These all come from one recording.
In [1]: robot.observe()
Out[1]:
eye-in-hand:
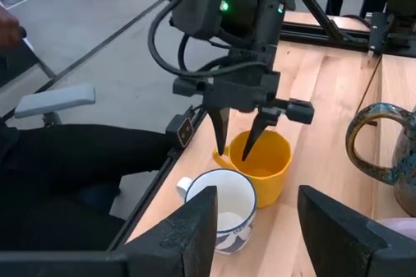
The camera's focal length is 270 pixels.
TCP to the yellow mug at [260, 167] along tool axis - 30.1 cm
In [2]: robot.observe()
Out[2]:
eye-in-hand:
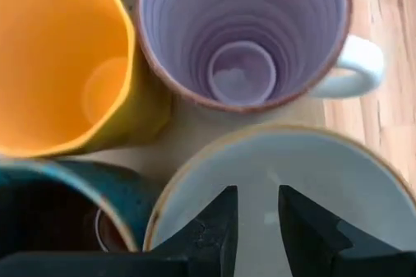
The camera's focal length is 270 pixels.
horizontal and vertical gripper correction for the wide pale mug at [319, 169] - right: 2.5 cm, up: 0.9 cm
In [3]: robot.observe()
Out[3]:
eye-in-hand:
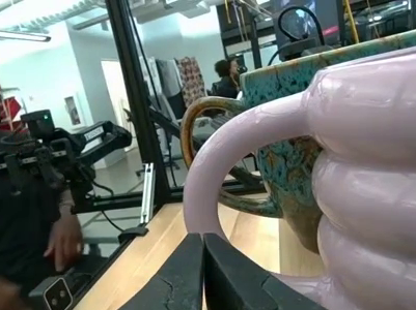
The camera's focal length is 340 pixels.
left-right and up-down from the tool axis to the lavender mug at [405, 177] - right: 5.0 cm, up: 2.8 cm
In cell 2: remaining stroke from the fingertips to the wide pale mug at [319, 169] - 0.5 cm
